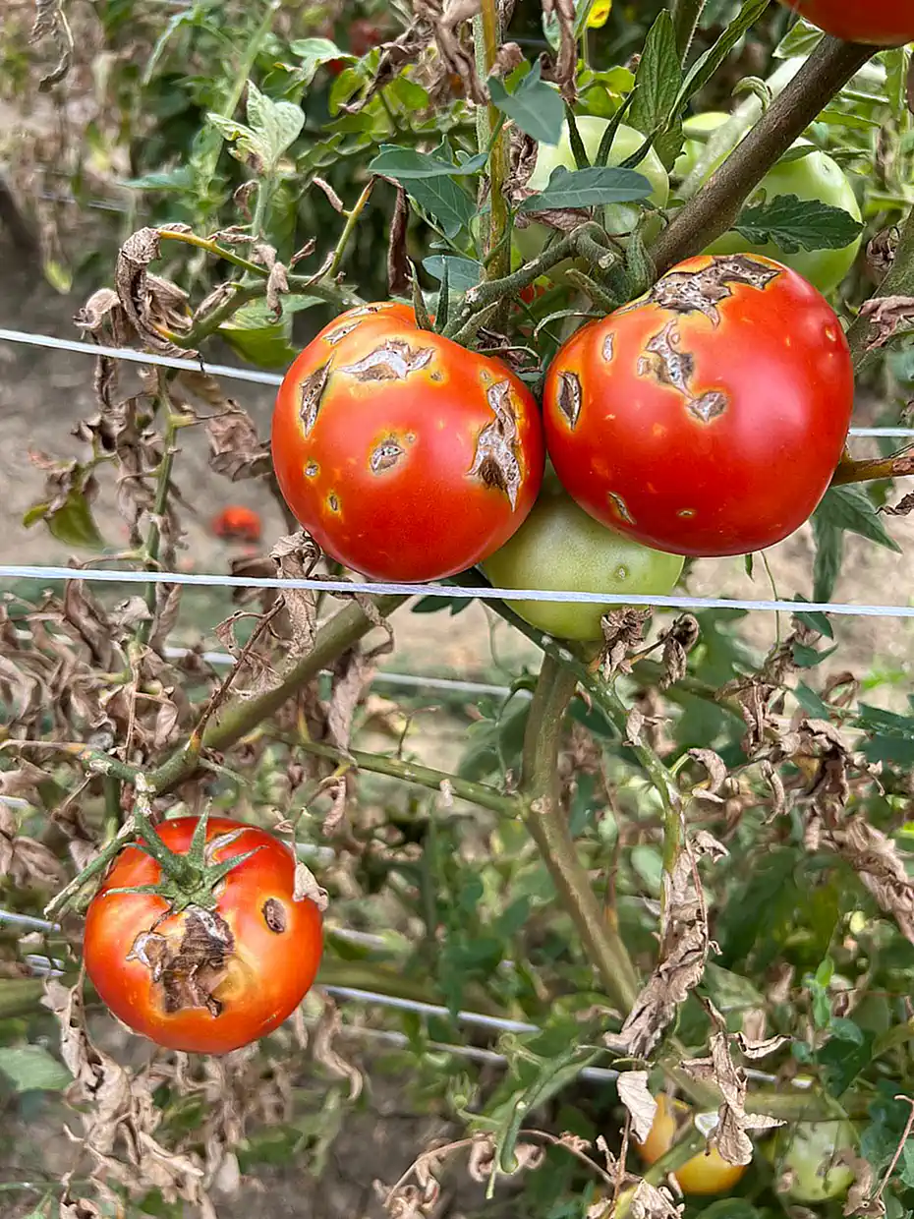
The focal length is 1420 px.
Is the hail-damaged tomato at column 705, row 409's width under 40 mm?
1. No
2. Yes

1

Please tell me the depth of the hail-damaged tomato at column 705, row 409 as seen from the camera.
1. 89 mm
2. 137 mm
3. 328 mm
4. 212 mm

3

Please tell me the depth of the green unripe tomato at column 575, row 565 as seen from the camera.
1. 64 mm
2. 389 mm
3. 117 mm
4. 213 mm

2

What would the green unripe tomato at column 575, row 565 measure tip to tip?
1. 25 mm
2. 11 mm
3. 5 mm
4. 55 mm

4

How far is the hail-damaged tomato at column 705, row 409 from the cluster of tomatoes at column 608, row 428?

23 mm.

